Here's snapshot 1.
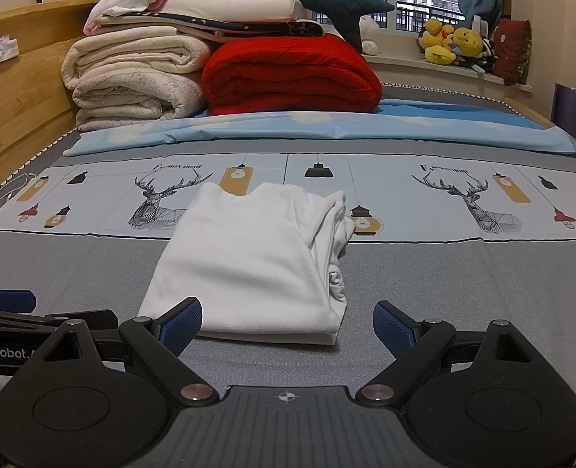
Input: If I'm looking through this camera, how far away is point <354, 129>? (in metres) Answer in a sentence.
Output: Along the camera's viewing axis, point <354, 129> is 0.774 metres out.
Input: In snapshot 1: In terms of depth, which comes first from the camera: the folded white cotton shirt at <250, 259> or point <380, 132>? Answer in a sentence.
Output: Between point <380, 132> and the folded white cotton shirt at <250, 259>, the nearer to the camera turns out to be the folded white cotton shirt at <250, 259>.
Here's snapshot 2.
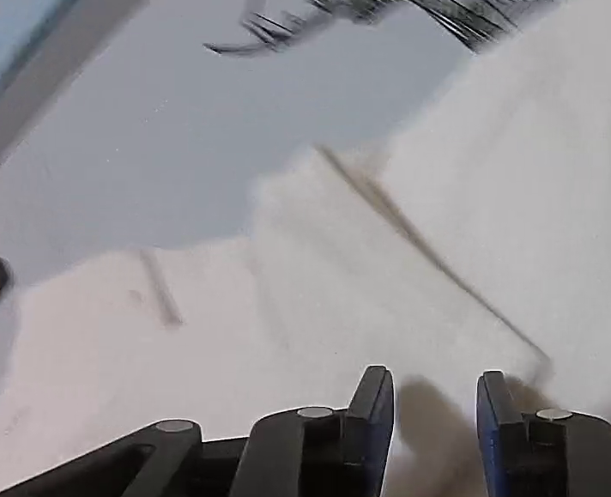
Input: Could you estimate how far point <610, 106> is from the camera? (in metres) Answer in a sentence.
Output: The distance between the lens and point <610, 106> is 0.198 metres.
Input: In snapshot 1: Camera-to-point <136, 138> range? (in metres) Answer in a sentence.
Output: The depth of point <136, 138> is 0.809 metres.
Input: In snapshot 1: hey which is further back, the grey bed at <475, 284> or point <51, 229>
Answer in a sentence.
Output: Measured from the camera, the farther of the grey bed at <475, 284> and point <51, 229> is point <51, 229>.
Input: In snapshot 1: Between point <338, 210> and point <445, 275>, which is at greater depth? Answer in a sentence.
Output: Comparing point <445, 275> and point <338, 210>, the more distant object is point <338, 210>.
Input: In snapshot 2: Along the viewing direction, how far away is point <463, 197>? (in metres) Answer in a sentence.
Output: From the lens, point <463, 197> is about 0.212 metres away.
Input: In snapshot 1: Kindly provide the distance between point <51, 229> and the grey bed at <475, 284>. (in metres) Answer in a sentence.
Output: The distance of point <51, 229> from the grey bed at <475, 284> is about 0.749 metres.
